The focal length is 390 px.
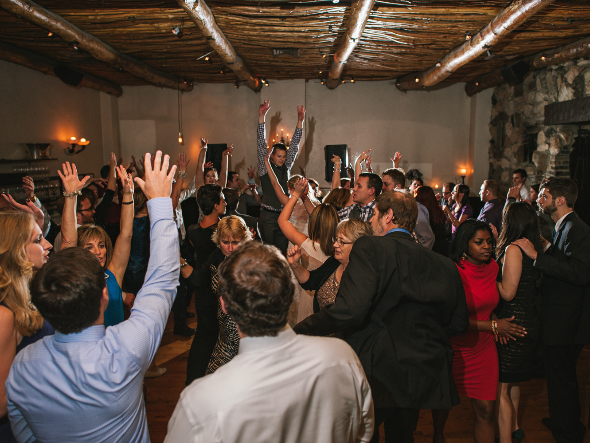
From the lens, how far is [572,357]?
236 centimetres

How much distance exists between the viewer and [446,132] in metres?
8.50

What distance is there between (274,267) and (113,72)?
25.1 ft

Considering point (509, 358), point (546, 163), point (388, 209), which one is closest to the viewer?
point (388, 209)

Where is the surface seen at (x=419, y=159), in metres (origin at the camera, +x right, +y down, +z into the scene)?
(2.75, -1.37, 8.52)

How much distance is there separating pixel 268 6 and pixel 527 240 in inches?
135

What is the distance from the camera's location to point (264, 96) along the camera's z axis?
27.3 ft

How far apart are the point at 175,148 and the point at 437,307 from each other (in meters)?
7.95

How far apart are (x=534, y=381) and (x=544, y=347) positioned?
39.7 inches

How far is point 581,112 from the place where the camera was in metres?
4.83

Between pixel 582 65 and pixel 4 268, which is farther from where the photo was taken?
pixel 582 65

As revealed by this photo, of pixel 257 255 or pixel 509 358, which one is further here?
pixel 509 358

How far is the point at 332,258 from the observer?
227 centimetres

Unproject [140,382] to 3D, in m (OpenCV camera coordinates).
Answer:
(-0.45, 0.48, 1.17)

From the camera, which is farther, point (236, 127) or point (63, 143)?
point (236, 127)

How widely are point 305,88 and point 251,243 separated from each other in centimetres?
791

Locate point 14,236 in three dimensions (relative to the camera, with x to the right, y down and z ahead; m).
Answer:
(-0.99, 0.05, 1.40)

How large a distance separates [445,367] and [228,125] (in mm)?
7743

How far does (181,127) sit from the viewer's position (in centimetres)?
866

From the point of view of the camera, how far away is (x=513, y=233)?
2.30 metres

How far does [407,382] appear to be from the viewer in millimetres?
1610

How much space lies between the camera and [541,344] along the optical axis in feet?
8.10

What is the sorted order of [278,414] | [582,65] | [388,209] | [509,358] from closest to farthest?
[278,414] → [388,209] → [509,358] → [582,65]
